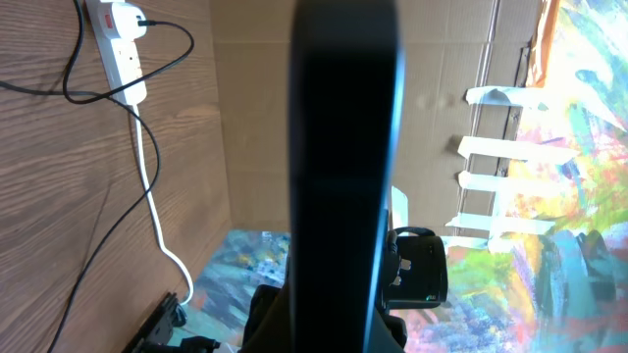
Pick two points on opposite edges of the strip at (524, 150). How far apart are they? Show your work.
Real span ≈ 34.0 cm
Endpoints: (459, 146), (578, 154)
Span in pixels = √((578 - 459)² + (154 - 146)²) = 119 px
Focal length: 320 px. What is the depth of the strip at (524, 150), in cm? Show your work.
Depth = focal length · real span / span in pixels = 320 · 34.0 / 119 = 91.4 cm
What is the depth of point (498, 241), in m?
1.035
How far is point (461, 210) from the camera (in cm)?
100.5
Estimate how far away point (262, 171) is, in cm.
102.1
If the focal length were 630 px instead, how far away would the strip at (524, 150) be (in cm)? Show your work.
Depth = focal length · real span / span in pixels = 630 · 34.0 / 119 = 180.0 cm
